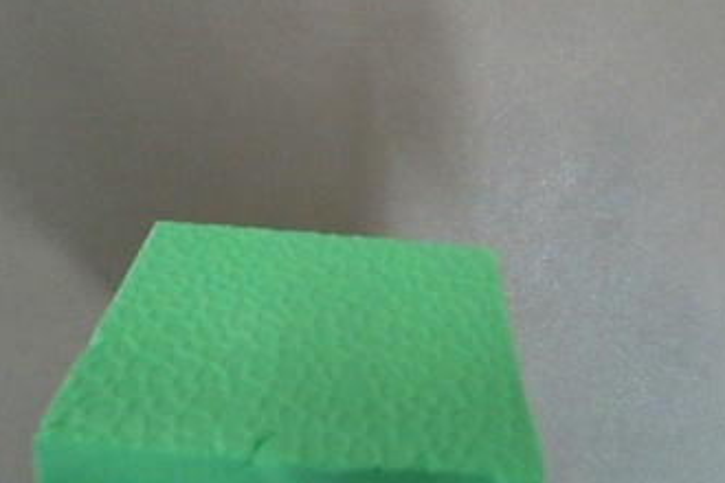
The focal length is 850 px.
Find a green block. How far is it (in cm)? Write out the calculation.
Position in the image: (288, 448)
Opposite edges: (36, 459), (539, 459)
Apparent size = 539 - 36 = 503 px
True size: about 5.9 cm
Distance = focal length * true size / apparent size = 850 * 5.9 / 503 = 10.0 cm
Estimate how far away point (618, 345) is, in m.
0.210
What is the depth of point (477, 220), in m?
0.200
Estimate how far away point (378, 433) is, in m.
0.102
